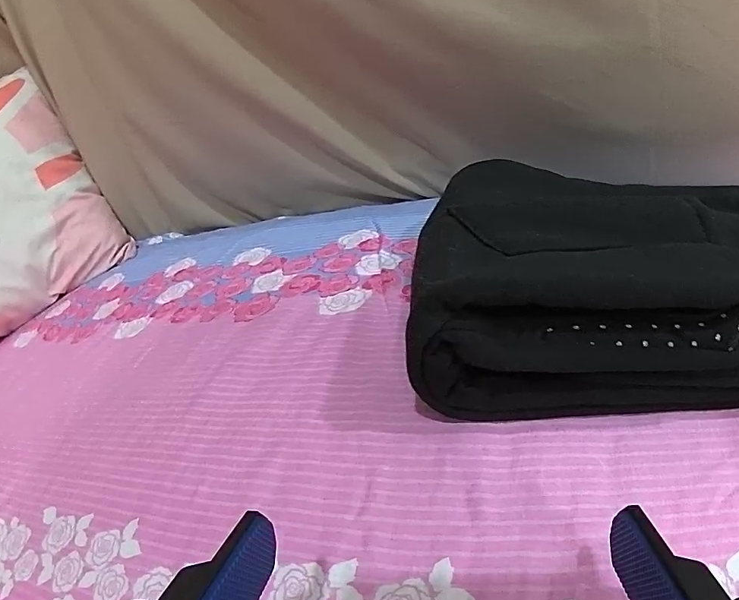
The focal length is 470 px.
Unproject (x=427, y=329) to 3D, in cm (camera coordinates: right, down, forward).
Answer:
(2.3, 1.1, 18.4)

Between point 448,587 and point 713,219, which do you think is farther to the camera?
point 713,219

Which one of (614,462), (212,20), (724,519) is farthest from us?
(212,20)

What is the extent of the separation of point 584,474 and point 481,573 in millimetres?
60

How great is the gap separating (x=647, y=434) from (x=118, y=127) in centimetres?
59.4

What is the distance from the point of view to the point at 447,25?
0.320 meters

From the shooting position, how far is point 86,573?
0.162 metres

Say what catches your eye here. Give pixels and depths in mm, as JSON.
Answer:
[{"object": "pink floral bed cover", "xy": [290, 427], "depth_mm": 222}]

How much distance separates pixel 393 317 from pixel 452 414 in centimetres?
10.3

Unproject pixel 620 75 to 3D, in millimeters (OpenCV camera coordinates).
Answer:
(188, -191, 306)

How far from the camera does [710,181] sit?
0.363m

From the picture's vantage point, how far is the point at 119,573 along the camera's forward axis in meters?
0.160

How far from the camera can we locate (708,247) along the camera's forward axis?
0.170m

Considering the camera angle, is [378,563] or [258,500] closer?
[378,563]

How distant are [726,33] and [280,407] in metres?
0.420

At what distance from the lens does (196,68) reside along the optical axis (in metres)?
0.407

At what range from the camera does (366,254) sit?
38.3cm

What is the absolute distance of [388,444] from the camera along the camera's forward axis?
20.0 centimetres
